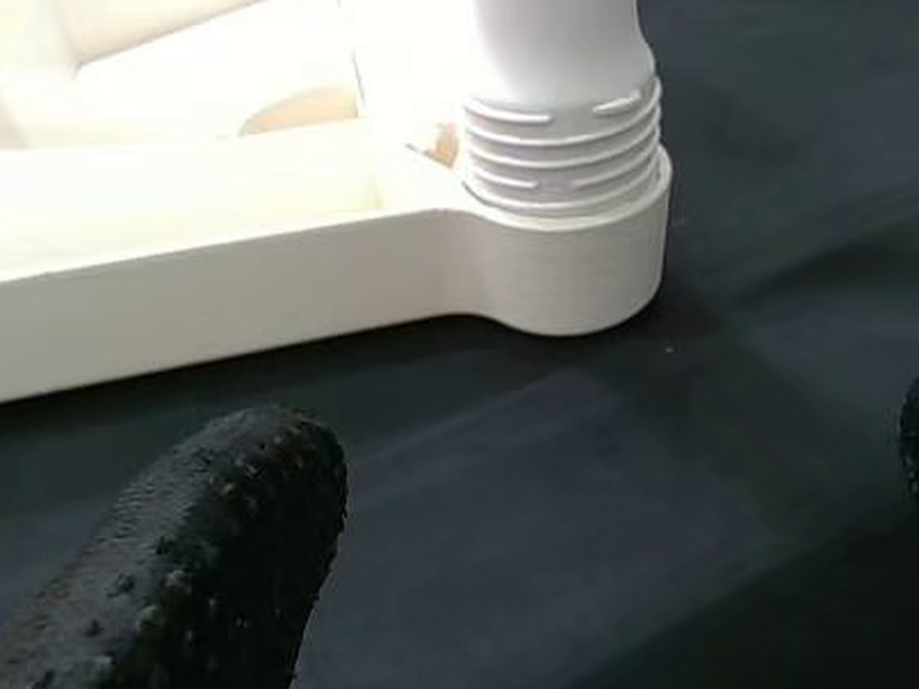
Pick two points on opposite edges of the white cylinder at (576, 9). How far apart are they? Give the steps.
Real span ≈ 3.7 cm
Endpoints: (474, 12), (634, 8)
Apparent span = sqrt((634 - 474)^2 + (12 - 8)^2) = 160 px
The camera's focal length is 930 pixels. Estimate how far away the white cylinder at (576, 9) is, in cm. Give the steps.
Distance = focal length * real span / apparent span = 930 * 3.7 / 160 = 21.5 cm
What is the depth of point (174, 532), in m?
0.068
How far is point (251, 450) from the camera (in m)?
0.082
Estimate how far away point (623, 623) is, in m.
0.198
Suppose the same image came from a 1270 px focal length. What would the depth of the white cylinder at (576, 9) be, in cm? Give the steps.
Distance = focal length * real span / apparent span = 1270 * 3.7 / 160 = 29.4 cm
